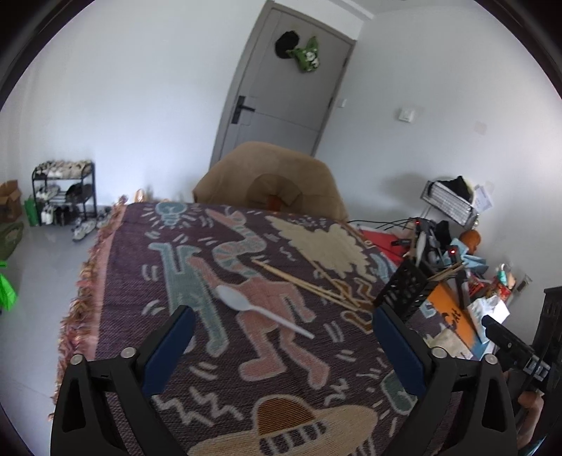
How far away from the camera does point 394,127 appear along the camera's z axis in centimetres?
105.4

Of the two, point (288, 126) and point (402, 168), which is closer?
point (402, 168)

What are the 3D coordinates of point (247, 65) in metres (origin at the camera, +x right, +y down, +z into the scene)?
(-0.264, -1.322, 1.176)

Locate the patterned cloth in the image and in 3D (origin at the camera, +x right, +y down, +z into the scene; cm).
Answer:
[211,365], at (-8.2, 13.8, 21.0)

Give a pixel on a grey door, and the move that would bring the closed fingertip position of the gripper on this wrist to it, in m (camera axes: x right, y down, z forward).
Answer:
(281, 88), offset (-0.010, -1.261, 1.249)

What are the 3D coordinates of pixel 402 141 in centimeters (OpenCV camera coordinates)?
(69.1, -59.6, 101.4)

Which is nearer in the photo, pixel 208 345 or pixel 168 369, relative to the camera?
pixel 168 369

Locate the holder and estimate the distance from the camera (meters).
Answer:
[407, 284], 0.328 meters

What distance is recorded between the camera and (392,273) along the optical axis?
20.74 inches

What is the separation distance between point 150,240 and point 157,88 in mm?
1458

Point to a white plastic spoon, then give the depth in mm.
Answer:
(260,310), 304 mm

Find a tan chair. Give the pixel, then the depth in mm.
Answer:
[270,186], 785 mm

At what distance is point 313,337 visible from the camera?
0.956 ft

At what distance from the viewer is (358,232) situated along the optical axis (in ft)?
2.265

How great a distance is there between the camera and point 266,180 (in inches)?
30.52

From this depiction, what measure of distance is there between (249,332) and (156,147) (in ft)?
5.348

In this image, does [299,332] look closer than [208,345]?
No

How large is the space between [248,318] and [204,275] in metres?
0.102

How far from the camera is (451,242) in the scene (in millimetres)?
611

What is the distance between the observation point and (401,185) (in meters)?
1.045

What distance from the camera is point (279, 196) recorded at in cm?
80.5

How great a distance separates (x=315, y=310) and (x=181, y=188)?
164.5 cm
